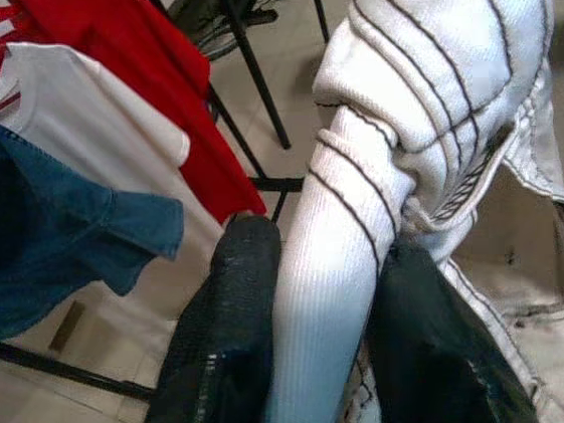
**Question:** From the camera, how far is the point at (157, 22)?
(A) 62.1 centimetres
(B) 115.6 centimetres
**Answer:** A

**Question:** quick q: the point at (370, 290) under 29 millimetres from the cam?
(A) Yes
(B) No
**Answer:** B

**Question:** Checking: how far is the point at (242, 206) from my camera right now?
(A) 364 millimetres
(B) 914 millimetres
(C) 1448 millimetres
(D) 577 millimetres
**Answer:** B

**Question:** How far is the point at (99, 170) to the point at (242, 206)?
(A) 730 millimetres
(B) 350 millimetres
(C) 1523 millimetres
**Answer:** B

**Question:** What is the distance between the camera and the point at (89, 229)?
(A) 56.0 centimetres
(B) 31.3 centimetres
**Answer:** A

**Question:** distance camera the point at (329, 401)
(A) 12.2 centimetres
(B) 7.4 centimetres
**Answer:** B

